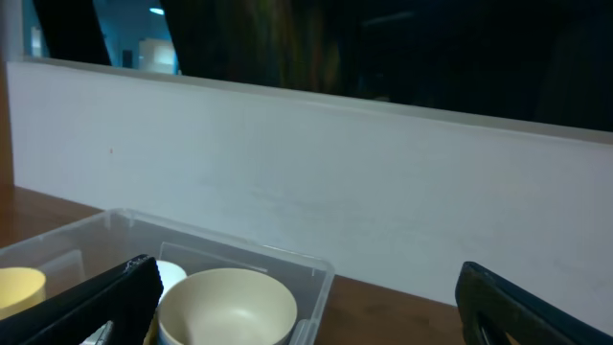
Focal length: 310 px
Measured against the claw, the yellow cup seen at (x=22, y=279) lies left.
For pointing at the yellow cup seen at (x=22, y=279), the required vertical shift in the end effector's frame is down.
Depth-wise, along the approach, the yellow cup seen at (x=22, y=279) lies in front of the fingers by 7.1in.
